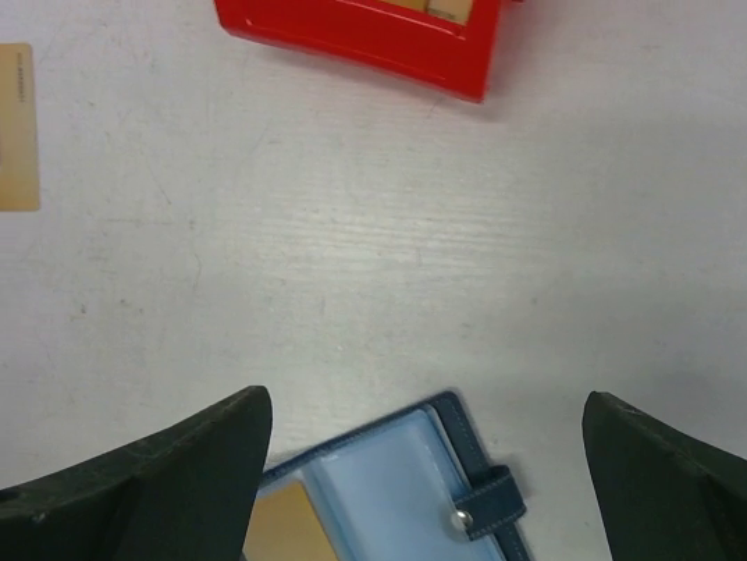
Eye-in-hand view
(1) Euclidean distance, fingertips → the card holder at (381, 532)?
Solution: About 13.6 cm.
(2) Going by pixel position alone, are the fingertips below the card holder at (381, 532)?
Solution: No.
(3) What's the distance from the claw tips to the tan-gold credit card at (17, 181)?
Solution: roughly 27.7 cm
